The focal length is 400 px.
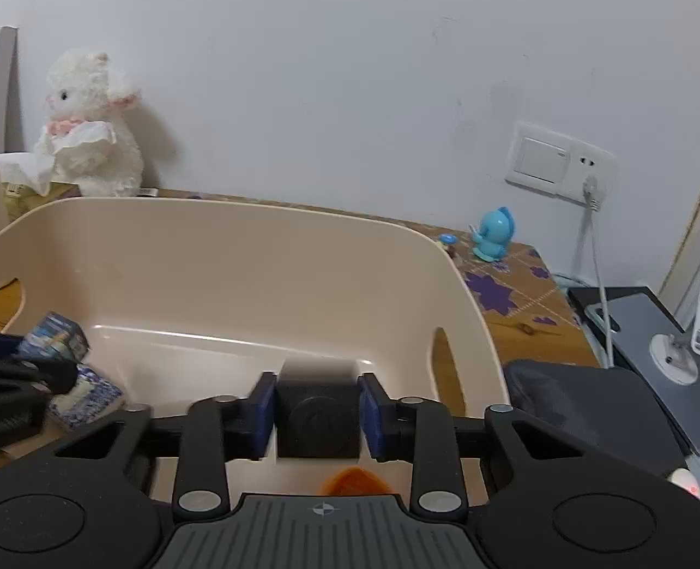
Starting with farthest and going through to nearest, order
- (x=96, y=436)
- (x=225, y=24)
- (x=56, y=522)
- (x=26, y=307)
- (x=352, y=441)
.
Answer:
(x=225, y=24) > (x=26, y=307) > (x=352, y=441) > (x=96, y=436) > (x=56, y=522)

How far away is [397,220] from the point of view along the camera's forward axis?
0.578m

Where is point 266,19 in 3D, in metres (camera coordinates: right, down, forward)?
(-0.100, -0.338, 0.431)

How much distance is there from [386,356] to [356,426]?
0.183m

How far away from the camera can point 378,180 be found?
553mm

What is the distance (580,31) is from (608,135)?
0.157 m

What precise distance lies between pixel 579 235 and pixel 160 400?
0.616 metres

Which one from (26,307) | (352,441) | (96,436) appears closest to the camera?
(96,436)

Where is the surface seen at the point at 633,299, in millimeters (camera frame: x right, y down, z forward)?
(474, 23, 559)

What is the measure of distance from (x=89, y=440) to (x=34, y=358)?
0.427ft

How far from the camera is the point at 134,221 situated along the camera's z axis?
26.5 cm

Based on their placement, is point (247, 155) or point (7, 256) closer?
point (7, 256)

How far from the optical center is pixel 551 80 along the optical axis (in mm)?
452

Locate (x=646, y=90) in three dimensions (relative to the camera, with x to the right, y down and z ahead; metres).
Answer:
(0.446, -0.285, 0.433)

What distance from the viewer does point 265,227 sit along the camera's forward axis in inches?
10.76

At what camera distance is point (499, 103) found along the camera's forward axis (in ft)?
1.574

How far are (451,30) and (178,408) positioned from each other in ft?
1.664

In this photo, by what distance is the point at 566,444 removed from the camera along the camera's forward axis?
0.073m

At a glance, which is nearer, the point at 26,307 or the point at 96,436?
the point at 96,436

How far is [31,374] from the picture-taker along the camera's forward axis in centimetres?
11.9

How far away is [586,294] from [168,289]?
0.574m

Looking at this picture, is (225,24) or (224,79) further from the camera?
(224,79)

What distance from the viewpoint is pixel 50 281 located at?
25.5 centimetres
